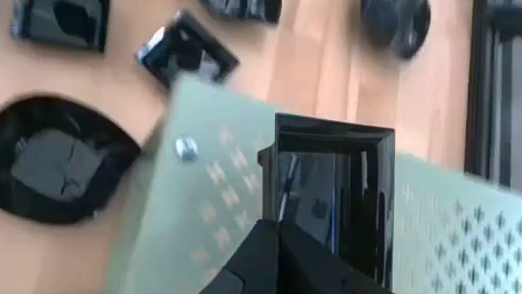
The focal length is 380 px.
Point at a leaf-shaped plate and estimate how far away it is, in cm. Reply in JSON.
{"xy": [46, 175], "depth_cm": 25.0}
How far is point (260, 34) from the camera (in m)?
0.342
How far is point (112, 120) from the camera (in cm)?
26.8
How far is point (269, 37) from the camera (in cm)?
34.6
